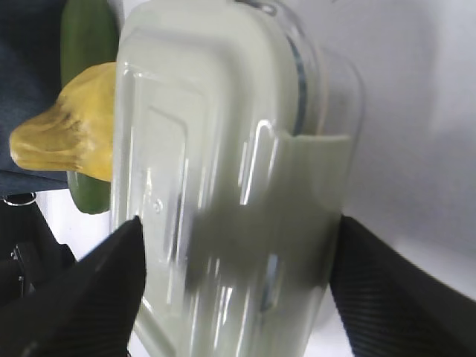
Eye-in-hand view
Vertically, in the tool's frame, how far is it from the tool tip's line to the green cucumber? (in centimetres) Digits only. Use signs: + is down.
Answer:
-5.0
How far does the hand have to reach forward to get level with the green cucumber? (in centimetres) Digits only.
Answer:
18.9
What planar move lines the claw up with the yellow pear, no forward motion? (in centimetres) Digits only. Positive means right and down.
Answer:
(-9.0, -0.3)
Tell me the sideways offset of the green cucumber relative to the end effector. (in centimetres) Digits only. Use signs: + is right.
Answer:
-10.3
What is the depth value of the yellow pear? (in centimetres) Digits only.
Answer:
20.2
